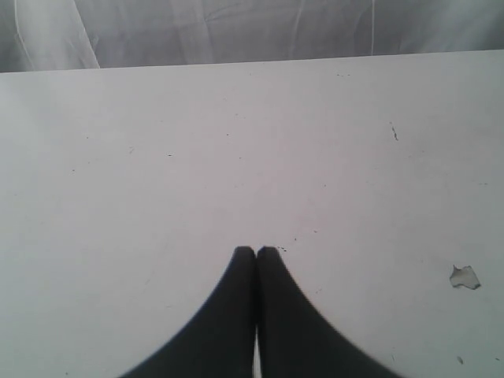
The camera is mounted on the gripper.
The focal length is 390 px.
Input: Give your best guess for how wide the pale flake is.
Output: roughly 0.020 m
Input: Quick one: depth of the pale flake?
Output: roughly 0.298 m
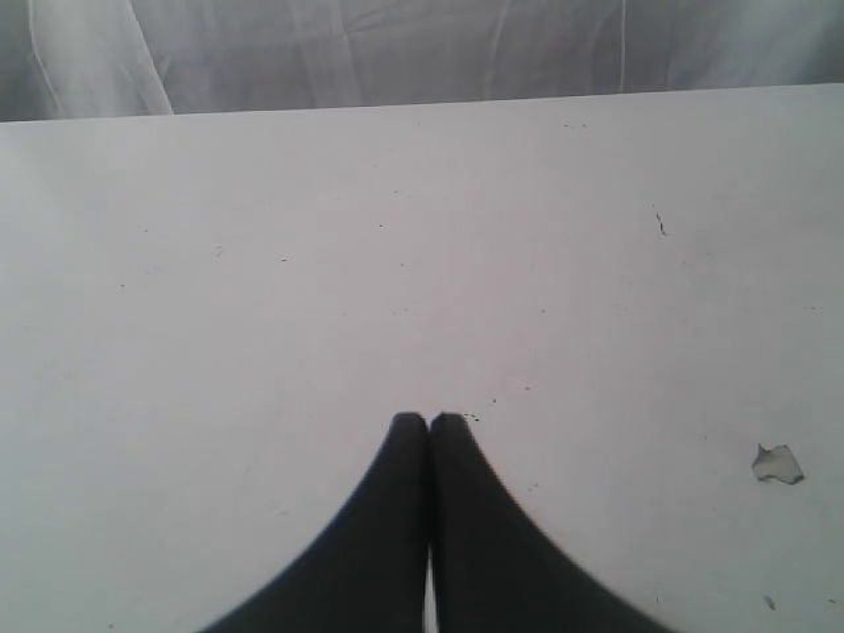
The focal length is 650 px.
Input: Give your best guess for how wide the scrap is.
Output: roughly 0.021 m
Input: Quick one: depth of the scrap?
Output: roughly 0.300 m
